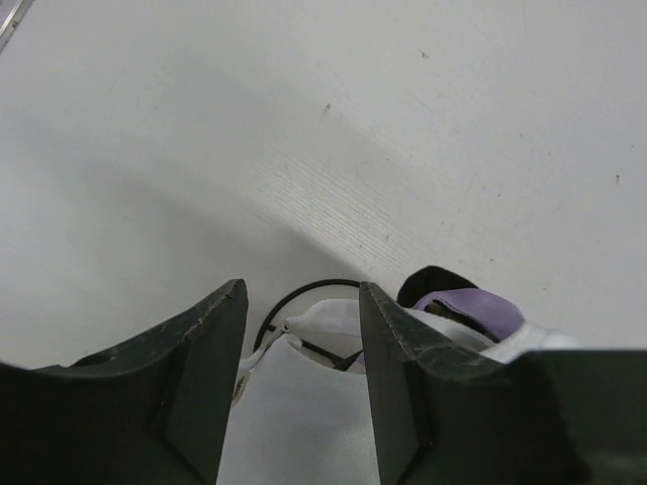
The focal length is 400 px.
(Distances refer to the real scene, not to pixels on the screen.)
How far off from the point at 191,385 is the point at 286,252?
25.5 centimetres

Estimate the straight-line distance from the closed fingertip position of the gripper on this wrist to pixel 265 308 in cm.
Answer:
20.2

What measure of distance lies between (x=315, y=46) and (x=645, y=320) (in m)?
0.460

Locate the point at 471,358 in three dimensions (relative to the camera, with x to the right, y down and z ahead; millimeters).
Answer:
(30, 22, 77)

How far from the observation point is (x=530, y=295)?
0.403 m

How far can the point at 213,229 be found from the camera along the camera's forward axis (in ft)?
1.073

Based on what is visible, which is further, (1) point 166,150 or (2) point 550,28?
(2) point 550,28

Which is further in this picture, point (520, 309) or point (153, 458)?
point (520, 309)

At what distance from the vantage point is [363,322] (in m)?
0.139

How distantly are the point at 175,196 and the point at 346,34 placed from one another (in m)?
0.195

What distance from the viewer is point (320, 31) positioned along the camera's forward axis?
1.068 feet

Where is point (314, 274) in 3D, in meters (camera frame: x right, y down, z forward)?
(-0.001, 0.025, 0.350)

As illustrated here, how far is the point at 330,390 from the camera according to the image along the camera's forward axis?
0.519 feet

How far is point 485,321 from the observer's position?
0.163 m

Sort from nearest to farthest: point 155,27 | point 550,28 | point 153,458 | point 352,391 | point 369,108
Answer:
point 153,458 → point 352,391 → point 155,27 → point 369,108 → point 550,28

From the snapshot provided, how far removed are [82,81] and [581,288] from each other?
19.71 inches

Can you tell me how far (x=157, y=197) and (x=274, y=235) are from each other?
0.324 ft

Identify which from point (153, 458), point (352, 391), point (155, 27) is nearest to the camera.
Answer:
point (153, 458)

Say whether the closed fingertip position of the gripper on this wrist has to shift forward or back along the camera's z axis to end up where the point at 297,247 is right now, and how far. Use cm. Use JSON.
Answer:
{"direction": "forward", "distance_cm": 19.4}

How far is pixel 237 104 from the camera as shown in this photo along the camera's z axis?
0.318 m

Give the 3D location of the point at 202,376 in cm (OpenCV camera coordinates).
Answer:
(-2.8, 3.2, 9.7)

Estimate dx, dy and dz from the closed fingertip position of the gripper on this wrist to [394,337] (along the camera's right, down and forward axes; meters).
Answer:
(0.023, 0.004, -0.059)

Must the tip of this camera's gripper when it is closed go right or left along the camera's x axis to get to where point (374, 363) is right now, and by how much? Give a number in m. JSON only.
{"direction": "right", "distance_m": 0.022}

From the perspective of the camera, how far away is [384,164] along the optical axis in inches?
13.84

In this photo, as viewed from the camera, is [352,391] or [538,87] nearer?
[352,391]

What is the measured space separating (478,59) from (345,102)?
5.28 inches

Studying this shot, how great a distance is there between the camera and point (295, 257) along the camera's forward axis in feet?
1.131
